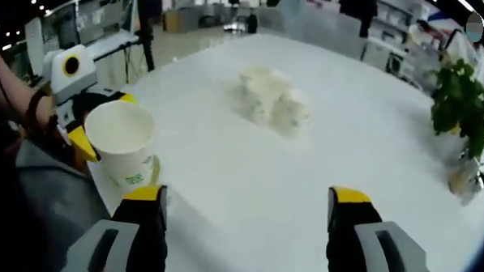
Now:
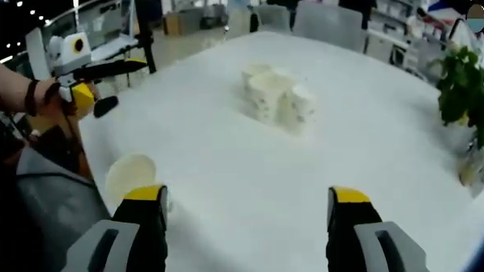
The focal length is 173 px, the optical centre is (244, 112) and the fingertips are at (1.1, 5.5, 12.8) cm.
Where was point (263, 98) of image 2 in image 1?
[259, 101]
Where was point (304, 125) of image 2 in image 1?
[299, 130]
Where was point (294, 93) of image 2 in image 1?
[290, 97]
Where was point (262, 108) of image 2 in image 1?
[258, 111]
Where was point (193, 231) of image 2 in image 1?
[192, 224]
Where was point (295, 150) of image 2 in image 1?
[289, 153]
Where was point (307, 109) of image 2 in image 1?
[302, 114]
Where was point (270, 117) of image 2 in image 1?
[266, 120]
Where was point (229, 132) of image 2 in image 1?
[226, 133]
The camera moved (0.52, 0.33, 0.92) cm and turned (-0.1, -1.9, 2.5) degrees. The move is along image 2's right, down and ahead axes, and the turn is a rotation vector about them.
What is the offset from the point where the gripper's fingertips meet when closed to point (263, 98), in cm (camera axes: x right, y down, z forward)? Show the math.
In image 1: (259, 101)
Lens distortion: small
With the camera's turn undone = (259, 101) rotated by (0.1, 1.9, -2.5) degrees = (264, 100)
Disparity in y = 100 - 98 = 2 px, too small to triangulate
Estimated depth ≈ 32.1 cm
Right of the camera = (x - centre x) * depth / focal length = (263 - 244) * 32.1 / 173 = 3.5 cm
Down from the camera = (y - centre y) * depth / focal length = (98 - 112) * 32.1 / 173 = -2.6 cm
From the fingertips = (right, down, depth) - fingertips = (3.5, -2.6, 32.1) - (1.1, 5.5, 12.8) = (2.4, -8.1, 19.3) cm
Would closing now pinch that exact spot? no
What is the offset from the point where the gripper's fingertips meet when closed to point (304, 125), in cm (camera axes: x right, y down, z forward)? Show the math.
In image 1: (299, 130)
Lens distortion: small
With the camera's turn undone = (299, 130) rotated by (0.1, 1.9, -2.5) degrees = (306, 127)
Disparity in x = 306 - 304 = 2 px, too small to triangulate
Estimated depth ≈ 31.4 cm
Right of the camera ≈ 11.3 cm
Down from the camera ≈ 2.5 cm
From the fingertips = (right, down, depth) - fingertips = (11.3, 2.5, 31.4) - (1.1, 5.5, 12.8) = (10.2, -3.0, 18.6) cm
Would closing now pinch that exact spot? no
